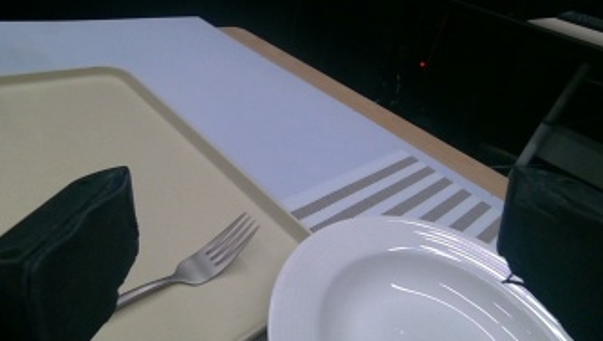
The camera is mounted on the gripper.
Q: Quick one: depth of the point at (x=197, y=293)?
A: 9.8 in
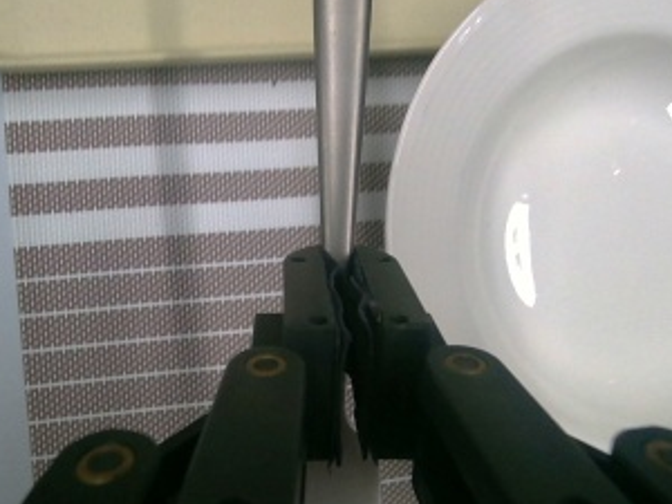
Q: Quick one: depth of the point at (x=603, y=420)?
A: 7.6 in
